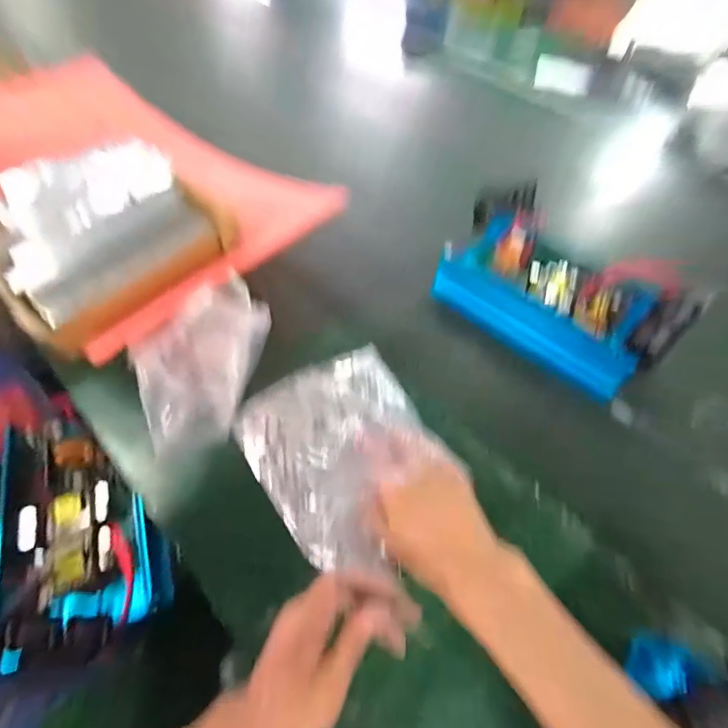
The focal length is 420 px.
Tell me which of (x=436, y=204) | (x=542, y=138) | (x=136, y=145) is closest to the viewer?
(x=136, y=145)

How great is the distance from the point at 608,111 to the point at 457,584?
46.38 inches

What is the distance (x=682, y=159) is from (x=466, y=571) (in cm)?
99.1

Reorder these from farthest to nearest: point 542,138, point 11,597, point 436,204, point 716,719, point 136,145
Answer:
point 436,204 > point 542,138 > point 136,145 > point 11,597 > point 716,719

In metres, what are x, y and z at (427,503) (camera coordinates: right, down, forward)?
(0.048, 0.105, 0.316)

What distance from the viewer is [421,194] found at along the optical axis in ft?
4.84

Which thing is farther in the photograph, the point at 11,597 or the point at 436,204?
the point at 436,204

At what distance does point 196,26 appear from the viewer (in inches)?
80.04

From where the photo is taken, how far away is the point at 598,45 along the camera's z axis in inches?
38.40

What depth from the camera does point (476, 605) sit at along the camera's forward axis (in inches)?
10.50

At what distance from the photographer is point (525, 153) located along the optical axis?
1.22 m

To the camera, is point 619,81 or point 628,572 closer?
point 628,572

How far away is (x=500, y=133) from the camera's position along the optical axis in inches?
48.44

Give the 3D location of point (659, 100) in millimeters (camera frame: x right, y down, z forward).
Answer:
(641, -570, 908)

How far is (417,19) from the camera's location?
3.776 ft

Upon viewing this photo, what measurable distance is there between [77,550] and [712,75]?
1328 millimetres

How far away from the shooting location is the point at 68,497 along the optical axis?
489 mm

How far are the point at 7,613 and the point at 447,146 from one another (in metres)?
1.47

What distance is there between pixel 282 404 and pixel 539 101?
1151 mm

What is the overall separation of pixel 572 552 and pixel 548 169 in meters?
1.14

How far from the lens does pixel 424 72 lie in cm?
124.2

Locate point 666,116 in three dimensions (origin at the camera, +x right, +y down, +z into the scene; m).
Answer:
(0.662, -0.540, 0.917)

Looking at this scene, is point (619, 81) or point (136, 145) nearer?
point (136, 145)
